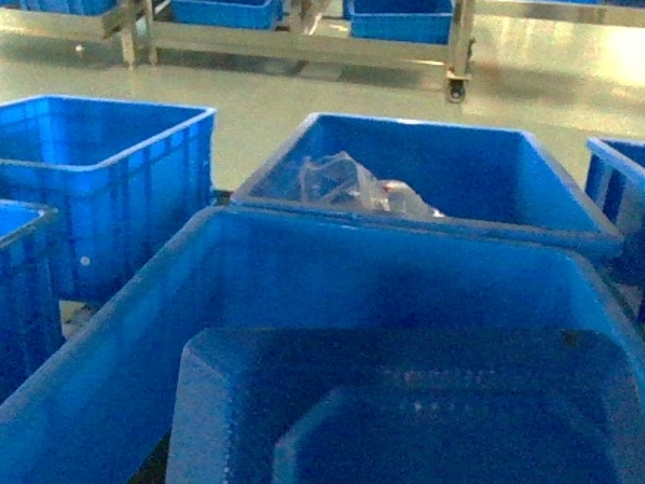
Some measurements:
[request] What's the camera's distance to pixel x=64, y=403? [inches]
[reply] 11.3 inches.
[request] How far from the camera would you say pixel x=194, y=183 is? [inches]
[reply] 36.9 inches.
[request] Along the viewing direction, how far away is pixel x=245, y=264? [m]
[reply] 0.536 metres.
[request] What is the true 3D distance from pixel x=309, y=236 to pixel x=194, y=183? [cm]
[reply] 46.4 centimetres.
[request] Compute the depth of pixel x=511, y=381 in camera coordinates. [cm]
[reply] 6.5 centimetres.
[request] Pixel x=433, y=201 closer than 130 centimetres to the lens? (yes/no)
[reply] Yes.
